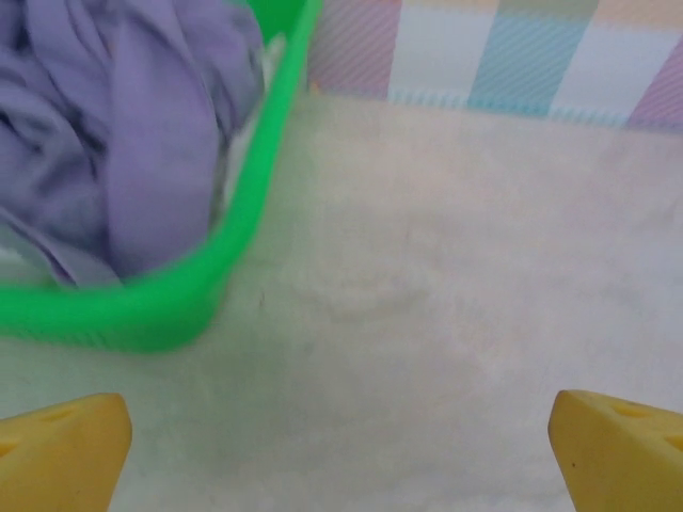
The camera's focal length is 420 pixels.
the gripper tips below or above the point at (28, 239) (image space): below
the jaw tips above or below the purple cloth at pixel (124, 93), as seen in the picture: below
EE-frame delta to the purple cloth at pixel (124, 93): left: 11.9cm, up: 5.3cm, forward: 18.4cm
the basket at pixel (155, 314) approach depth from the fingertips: 5.6cm
